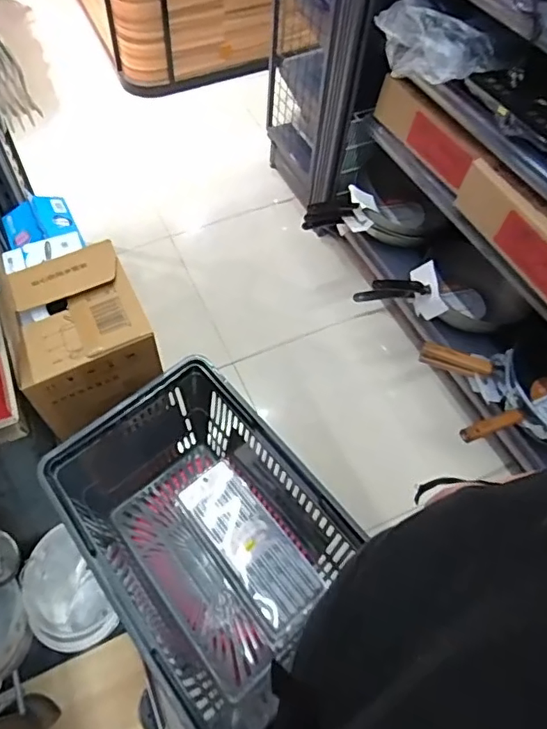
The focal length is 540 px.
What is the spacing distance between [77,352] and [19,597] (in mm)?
626

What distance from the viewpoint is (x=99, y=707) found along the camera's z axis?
1.152m

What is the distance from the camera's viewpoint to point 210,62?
2.503 m

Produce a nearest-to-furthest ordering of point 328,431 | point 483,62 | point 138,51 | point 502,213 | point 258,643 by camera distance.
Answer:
point 258,643
point 483,62
point 502,213
point 328,431
point 138,51

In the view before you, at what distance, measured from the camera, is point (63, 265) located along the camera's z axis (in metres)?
0.883

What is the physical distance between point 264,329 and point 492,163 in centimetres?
90.3

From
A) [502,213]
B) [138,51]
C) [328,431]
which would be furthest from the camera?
[138,51]

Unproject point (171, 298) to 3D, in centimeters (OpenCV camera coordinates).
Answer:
(-37.7, -25.5, 187.9)

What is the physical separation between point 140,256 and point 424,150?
1051 millimetres

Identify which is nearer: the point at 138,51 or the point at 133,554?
the point at 133,554

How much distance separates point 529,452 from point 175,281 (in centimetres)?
121.0

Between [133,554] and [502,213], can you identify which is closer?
[133,554]

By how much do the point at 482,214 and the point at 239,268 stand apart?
0.873 m

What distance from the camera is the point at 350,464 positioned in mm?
1635

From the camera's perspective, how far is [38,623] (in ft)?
3.677

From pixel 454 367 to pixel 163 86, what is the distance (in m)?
2.019

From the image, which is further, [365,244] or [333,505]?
[365,244]

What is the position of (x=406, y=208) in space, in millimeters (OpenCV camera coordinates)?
(445, -559, 1854)

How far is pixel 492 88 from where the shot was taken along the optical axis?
3.879 feet

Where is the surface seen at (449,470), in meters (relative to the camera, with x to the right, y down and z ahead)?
(0.482, 0.277, 1.641)

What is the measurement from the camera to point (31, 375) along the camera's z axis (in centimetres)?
79.2

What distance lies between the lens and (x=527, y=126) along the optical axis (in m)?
1.126

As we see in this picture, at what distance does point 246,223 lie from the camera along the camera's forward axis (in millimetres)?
2003
